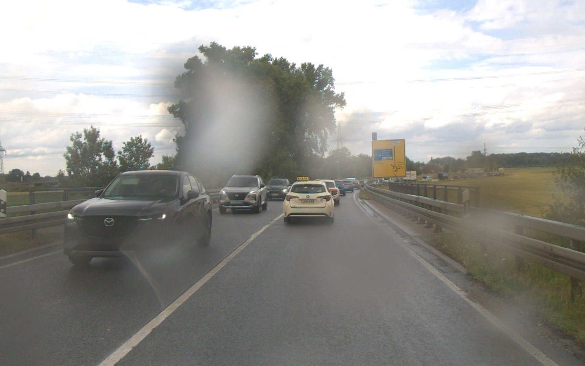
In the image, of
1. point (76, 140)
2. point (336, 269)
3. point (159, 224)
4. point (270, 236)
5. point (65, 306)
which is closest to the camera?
point (65, 306)

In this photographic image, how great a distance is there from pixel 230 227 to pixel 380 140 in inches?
2076

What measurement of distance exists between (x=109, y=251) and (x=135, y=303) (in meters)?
4.02

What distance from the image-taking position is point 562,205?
10.8m

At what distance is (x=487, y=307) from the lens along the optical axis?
22.1 ft

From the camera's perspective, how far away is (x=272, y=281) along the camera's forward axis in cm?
848

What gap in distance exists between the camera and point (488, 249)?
34.1ft

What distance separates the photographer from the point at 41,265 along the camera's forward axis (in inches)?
403

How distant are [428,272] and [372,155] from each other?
5988cm

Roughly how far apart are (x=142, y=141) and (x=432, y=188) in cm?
6008

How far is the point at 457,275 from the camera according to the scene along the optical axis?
8833mm

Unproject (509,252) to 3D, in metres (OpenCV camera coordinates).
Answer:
(3.57, 1.09, 9.04)

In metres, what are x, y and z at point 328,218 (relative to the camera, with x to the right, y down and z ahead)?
(1.24, 1.17, 19.08)

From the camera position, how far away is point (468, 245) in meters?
10.5

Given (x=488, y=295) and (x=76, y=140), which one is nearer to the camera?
(x=488, y=295)

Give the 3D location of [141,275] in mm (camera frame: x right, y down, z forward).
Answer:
(-2683, 1564, 10048)

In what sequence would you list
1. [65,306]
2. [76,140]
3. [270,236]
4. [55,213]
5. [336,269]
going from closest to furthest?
[65,306] < [336,269] < [55,213] < [270,236] < [76,140]

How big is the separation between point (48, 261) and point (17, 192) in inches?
85.1

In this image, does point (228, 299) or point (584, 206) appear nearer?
point (228, 299)

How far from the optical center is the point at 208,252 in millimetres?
11943

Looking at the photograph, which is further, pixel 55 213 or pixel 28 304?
pixel 55 213

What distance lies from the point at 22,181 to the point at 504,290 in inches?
390

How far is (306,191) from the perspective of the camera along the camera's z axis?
1865 cm
